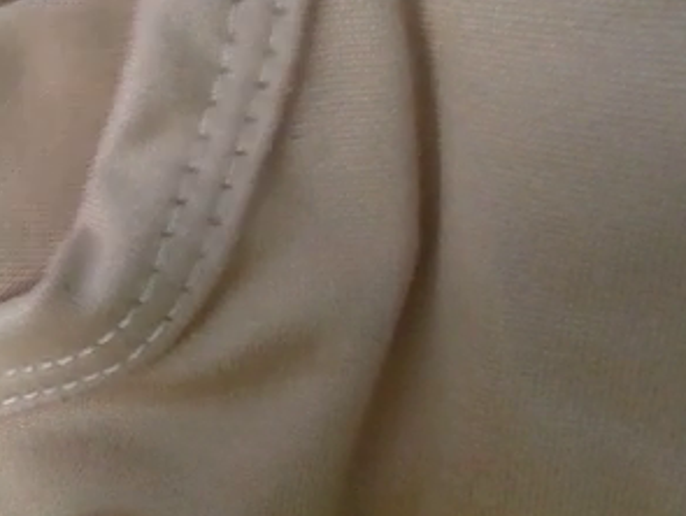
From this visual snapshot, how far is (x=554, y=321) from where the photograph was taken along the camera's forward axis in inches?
3.35

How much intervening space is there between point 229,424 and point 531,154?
0.037 meters

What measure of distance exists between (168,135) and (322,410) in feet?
0.097

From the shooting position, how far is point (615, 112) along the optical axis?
0.268 ft

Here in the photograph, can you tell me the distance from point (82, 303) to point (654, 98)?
0.053 metres

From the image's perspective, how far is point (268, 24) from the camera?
0.081m

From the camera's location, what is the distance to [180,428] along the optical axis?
0.086 metres

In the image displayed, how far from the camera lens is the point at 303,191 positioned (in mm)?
84

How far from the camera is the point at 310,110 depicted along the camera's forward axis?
8.2 centimetres

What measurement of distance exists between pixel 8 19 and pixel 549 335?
0.059m

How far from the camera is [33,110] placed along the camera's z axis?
8.6 cm

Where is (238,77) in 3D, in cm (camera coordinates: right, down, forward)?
(-0.9, -1.6, 8.1)

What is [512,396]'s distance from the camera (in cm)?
8.7

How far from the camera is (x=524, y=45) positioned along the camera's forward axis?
8.3 centimetres

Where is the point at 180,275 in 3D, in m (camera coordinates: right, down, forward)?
(-0.015, 0.002, 0.082)

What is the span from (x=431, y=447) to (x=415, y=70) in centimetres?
3.6

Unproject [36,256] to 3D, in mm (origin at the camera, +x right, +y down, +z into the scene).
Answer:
(-30, 0, 85)
